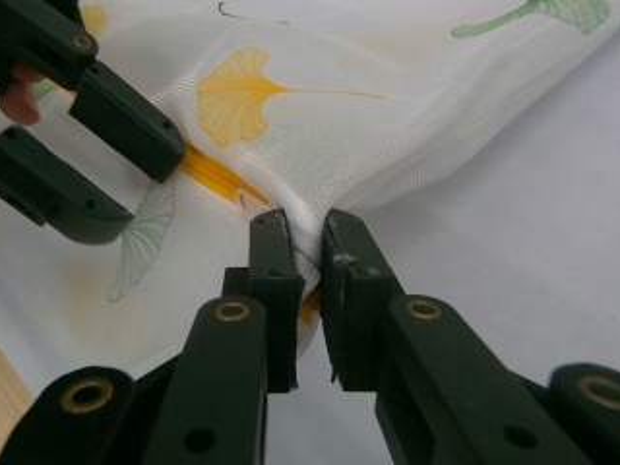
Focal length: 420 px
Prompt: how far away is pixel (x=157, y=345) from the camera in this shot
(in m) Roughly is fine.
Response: 0.16 m

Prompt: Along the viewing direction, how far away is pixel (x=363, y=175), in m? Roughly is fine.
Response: 0.11 m

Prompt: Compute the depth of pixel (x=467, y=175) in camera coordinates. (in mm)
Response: 175 mm

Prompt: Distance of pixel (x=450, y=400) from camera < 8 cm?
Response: yes

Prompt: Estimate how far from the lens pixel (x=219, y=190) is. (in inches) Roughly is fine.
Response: 6 in

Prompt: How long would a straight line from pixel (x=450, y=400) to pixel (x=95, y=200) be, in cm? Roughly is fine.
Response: 11 cm

